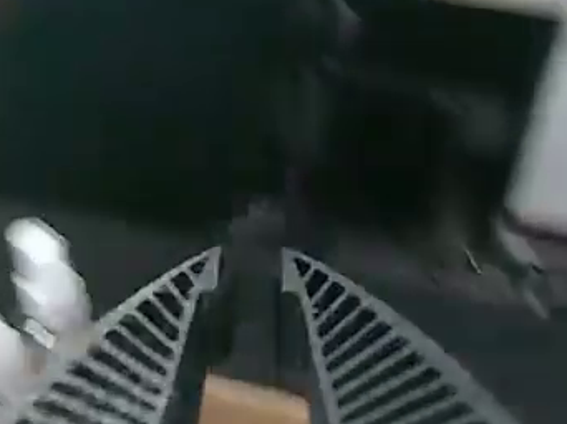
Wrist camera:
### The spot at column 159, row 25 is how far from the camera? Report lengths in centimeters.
Measured from the camera, the spot at column 159, row 25 is 70.7 cm away.

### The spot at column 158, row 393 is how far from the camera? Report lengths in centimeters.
Measured from the camera, the spot at column 158, row 393 is 9.8 cm away.

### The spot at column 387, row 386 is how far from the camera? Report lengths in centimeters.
Measured from the camera, the spot at column 387, row 386 is 9.9 cm away.

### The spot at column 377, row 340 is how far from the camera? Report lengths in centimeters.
Measured from the camera, the spot at column 377, row 340 is 10.7 cm away.

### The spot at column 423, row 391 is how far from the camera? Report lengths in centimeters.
Measured from the camera, the spot at column 423, row 391 is 9.7 cm away.

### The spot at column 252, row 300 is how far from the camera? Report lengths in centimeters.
Measured from the camera, the spot at column 252, row 300 is 51.7 cm away.

